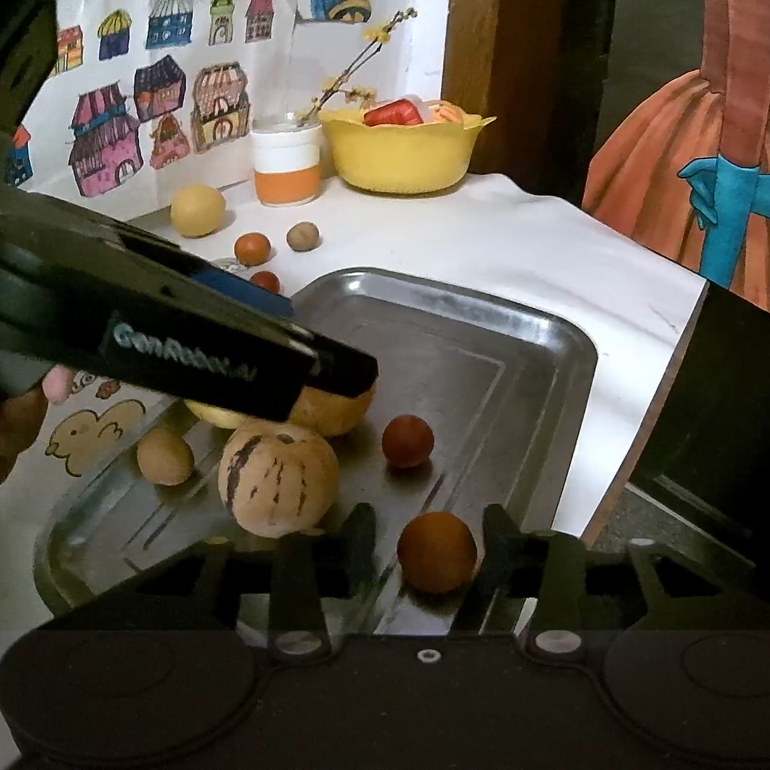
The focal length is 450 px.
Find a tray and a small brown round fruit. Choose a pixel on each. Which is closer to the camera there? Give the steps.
Tray: at (498, 375), depth ≈ 26.3 cm
Small brown round fruit: at (435, 546), depth ≈ 14.5 cm
Comparison: 14.5 < 26.3
Closer to the camera: small brown round fruit
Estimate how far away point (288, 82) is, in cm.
42.1
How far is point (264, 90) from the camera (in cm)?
40.5
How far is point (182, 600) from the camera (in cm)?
6.1
